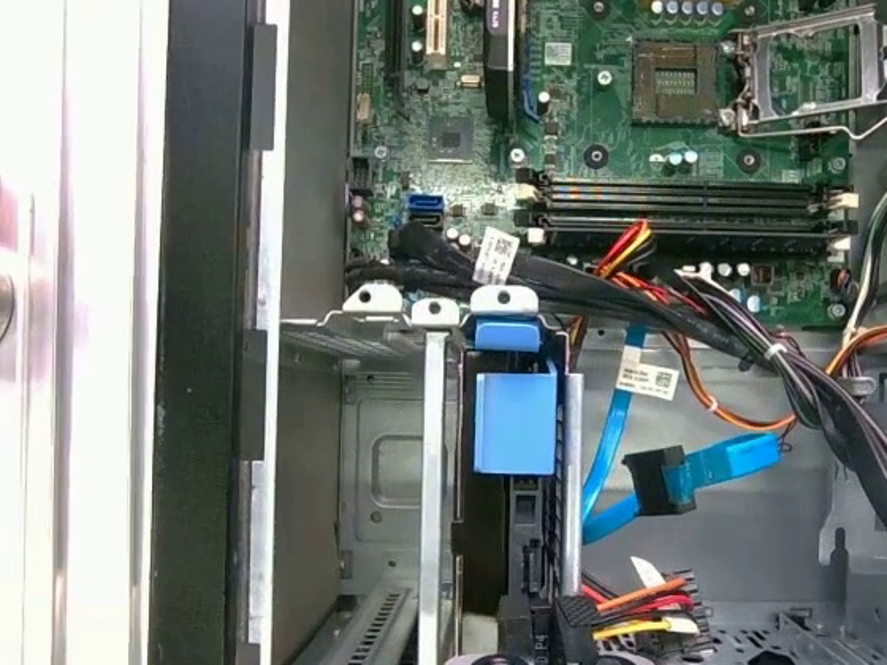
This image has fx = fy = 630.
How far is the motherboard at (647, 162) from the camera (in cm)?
30.6
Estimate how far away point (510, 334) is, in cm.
15.9
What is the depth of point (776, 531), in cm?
32.0
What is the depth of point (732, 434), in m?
0.32
